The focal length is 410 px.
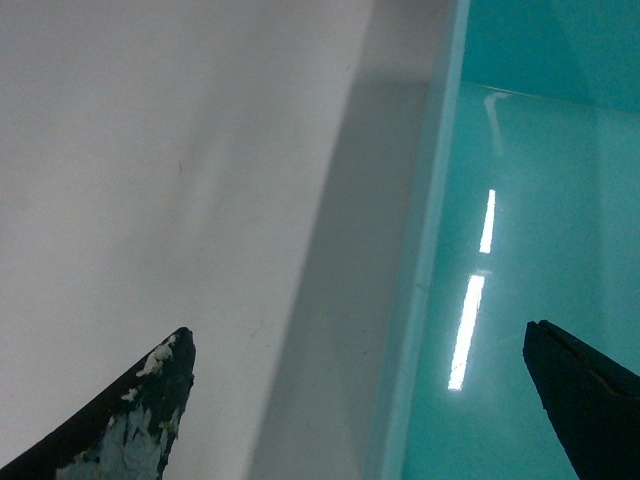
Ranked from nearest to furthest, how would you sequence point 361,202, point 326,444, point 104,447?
1. point 104,447
2. point 326,444
3. point 361,202

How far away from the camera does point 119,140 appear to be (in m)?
0.219

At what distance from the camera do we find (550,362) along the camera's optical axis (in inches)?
3.67

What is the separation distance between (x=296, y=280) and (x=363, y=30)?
17.3 cm

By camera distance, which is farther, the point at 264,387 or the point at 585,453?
the point at 264,387

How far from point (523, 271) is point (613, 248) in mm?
50

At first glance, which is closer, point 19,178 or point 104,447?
point 104,447

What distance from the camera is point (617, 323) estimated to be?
0.185 m

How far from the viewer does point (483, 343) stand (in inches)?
7.06

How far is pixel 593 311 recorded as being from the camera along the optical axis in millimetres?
187

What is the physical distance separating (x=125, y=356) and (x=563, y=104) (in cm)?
26.5

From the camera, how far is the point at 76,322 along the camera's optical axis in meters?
0.180

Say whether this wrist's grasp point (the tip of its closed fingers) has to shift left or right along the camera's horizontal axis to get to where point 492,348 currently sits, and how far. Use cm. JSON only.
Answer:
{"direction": "right", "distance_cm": 6.5}

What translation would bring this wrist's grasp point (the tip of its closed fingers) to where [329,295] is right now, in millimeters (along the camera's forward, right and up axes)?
(88, -8, 0)

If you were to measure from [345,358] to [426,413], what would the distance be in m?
0.040

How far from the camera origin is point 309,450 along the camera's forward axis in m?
0.162

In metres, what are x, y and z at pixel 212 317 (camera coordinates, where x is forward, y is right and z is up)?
(0.182, -0.052, -0.031)

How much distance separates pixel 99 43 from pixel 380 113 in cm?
17.8

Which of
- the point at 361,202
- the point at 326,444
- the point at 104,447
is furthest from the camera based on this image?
the point at 361,202

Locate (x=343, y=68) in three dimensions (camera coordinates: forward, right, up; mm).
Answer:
(244, 10, 109)

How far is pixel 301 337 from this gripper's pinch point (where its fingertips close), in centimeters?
8.4

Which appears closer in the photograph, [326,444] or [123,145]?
[326,444]

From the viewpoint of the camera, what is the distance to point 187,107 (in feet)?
0.750

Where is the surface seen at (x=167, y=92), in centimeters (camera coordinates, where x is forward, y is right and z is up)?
(23.3, -9.2, 9.0)

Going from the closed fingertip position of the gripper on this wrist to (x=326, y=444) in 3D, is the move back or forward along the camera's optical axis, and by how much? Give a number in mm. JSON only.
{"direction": "forward", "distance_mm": 63}

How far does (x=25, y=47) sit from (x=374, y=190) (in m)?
0.229

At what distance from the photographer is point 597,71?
0.210m
